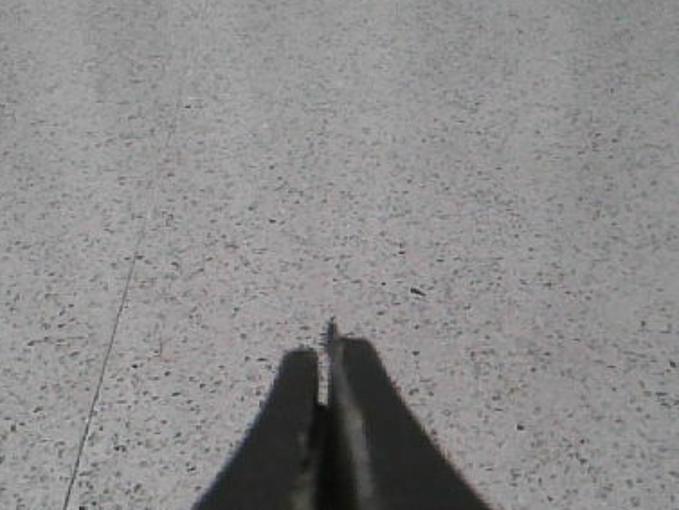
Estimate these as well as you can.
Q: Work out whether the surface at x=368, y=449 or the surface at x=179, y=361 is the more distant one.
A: Looks like the surface at x=179, y=361.
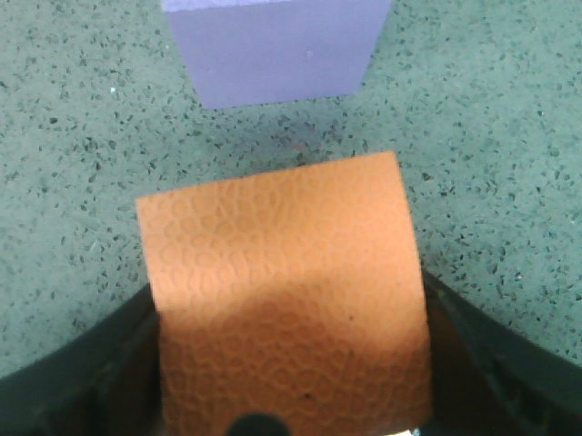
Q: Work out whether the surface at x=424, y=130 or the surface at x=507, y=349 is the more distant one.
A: Looks like the surface at x=424, y=130.
